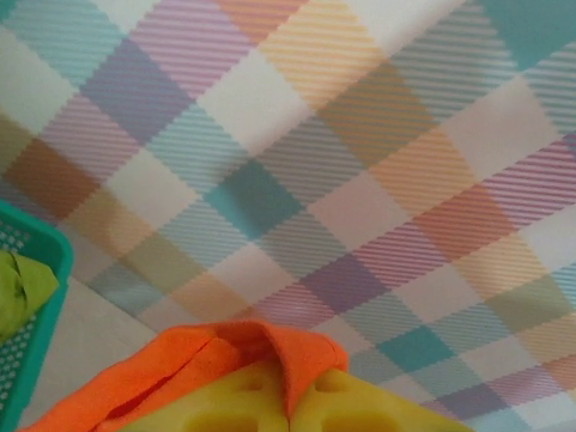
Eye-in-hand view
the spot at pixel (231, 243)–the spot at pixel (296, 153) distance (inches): 6.3
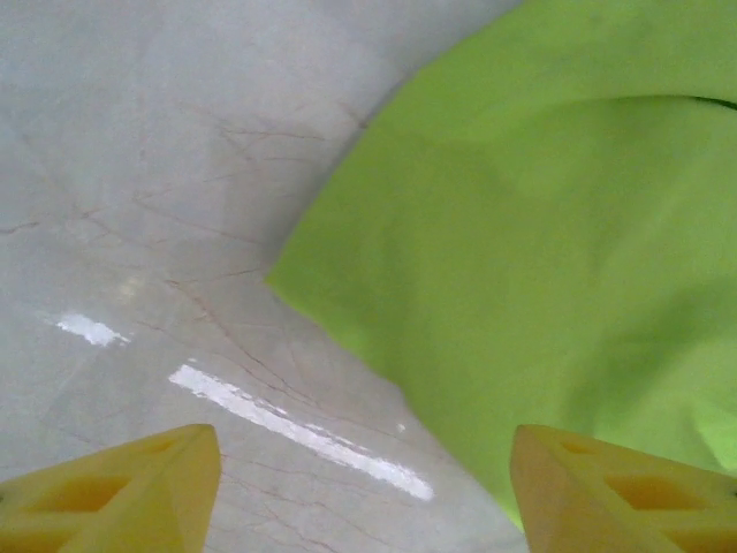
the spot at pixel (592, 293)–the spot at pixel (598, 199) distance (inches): 1.3
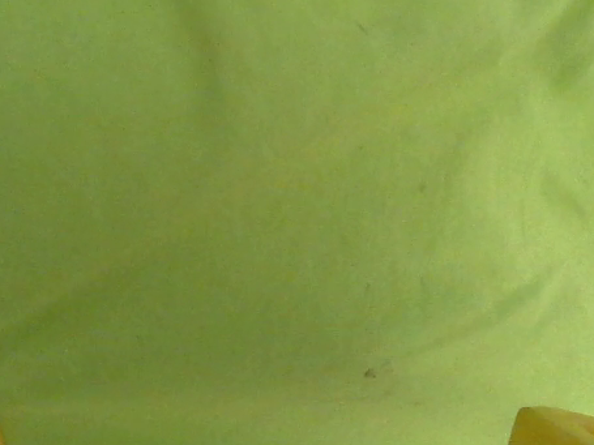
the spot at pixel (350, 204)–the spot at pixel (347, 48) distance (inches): 1.4
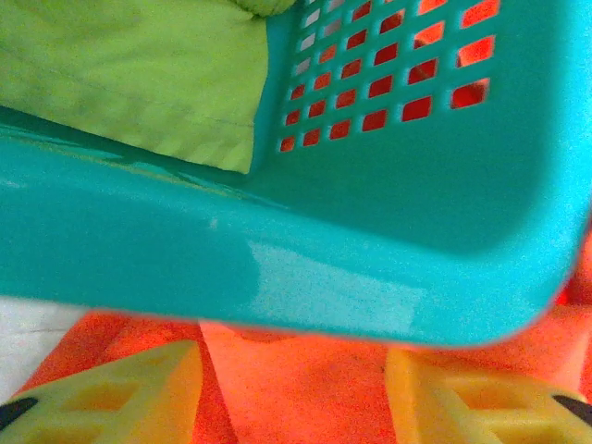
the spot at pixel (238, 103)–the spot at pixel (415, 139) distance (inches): 2.6
